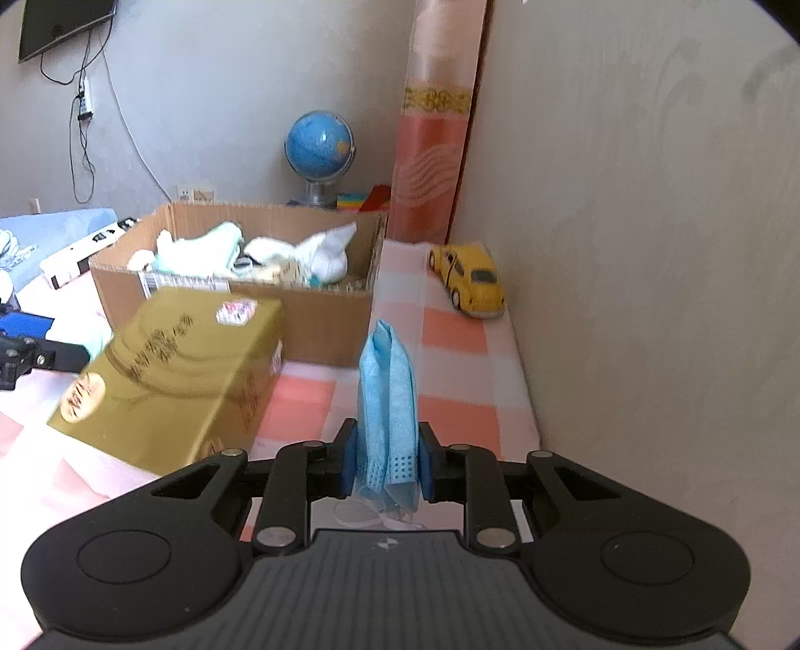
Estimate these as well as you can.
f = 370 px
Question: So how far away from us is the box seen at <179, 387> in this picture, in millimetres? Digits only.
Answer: 154

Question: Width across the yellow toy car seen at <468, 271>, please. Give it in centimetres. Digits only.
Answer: 5.1

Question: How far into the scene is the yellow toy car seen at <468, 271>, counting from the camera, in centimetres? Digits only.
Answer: 33.4

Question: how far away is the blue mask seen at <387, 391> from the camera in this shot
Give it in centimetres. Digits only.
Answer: 13.5

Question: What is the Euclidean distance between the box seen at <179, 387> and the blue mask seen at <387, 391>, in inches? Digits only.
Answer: 3.9

